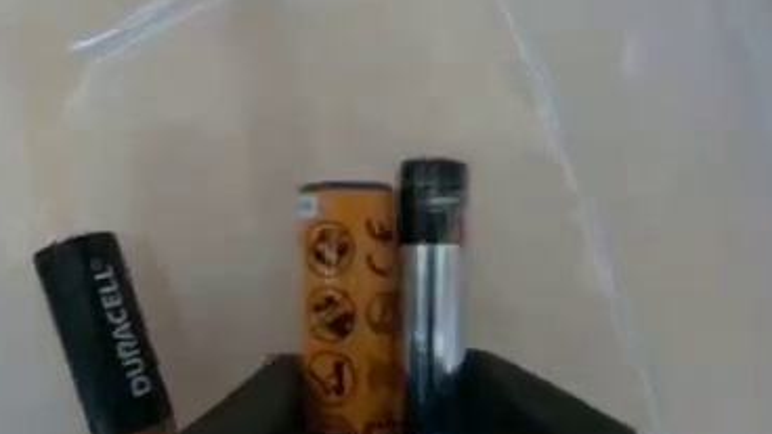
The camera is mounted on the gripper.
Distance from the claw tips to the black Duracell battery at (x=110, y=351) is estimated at 4.5 cm.
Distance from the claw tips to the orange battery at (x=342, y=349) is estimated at 1.7 cm.
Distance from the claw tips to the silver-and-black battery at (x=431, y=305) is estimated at 1.8 cm.
